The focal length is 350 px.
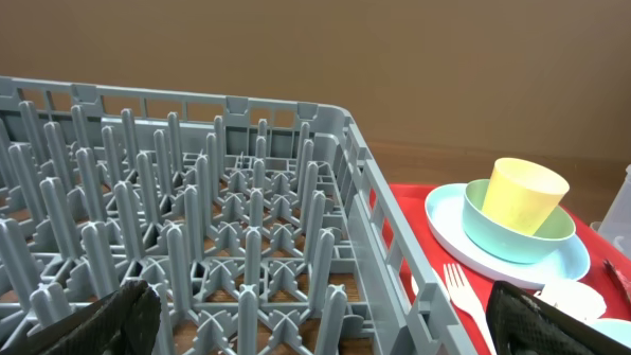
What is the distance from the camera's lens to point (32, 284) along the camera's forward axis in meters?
0.241

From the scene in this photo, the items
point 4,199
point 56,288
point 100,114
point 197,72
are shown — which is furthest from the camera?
point 197,72

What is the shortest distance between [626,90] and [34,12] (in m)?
0.985

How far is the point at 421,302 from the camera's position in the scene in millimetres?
206

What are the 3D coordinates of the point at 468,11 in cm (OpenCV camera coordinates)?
(23.9, -25.9, 52.5)

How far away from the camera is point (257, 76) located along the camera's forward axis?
0.560 m

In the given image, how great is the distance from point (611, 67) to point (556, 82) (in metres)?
0.098

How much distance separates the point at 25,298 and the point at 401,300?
262 mm

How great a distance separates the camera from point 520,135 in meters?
0.647

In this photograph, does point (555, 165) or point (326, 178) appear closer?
point (326, 178)

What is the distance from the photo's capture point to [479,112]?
24.29 inches

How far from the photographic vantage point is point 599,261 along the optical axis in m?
0.394

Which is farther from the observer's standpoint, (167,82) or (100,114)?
(167,82)

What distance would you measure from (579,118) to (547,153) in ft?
0.271

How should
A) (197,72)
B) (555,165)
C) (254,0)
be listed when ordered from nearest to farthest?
(254,0) < (197,72) < (555,165)

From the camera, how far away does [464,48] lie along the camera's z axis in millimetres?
555

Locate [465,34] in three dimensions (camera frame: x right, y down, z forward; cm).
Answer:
(24.1, -23.0, 54.3)

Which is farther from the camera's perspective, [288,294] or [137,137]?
[137,137]

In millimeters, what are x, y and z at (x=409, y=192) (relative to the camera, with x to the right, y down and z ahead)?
(130, 21, 473)

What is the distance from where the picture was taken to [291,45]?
0.537 meters

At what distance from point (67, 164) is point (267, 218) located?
223 millimetres

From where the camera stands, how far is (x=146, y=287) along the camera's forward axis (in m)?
0.092

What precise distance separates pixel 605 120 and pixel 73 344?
84.7 centimetres
